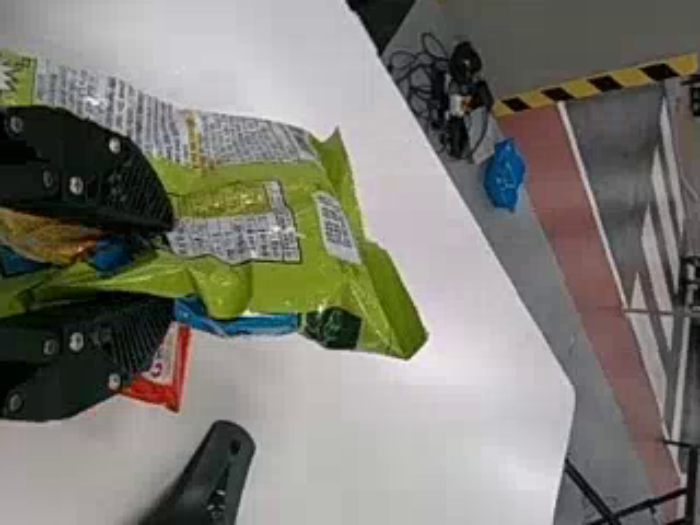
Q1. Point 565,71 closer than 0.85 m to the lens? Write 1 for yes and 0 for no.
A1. 0

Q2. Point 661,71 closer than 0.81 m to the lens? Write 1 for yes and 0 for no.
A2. 0

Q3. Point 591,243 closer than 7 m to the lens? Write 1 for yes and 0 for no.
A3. 1

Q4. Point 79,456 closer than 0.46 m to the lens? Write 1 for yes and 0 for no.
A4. 1

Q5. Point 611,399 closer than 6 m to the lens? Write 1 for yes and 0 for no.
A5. 1

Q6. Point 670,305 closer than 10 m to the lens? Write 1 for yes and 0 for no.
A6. 1

